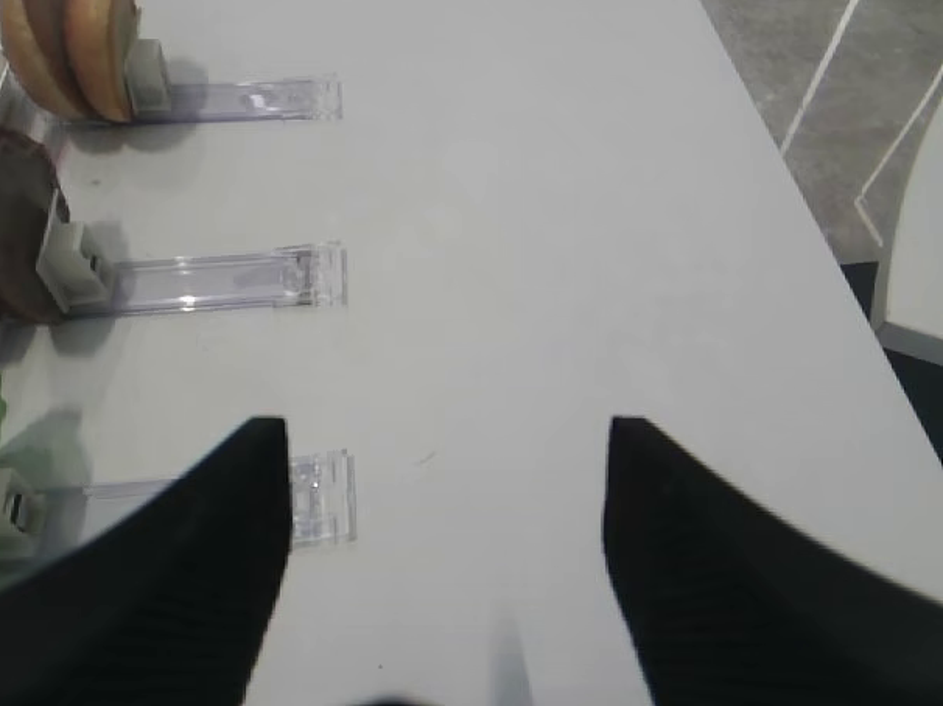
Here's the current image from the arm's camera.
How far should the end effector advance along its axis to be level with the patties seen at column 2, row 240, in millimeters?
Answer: Close to 211 millimeters.
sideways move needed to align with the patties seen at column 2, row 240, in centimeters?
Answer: Close to 18.8 centimeters to the left.
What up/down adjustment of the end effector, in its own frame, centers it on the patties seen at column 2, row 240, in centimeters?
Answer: Go 2.5 centimeters down.
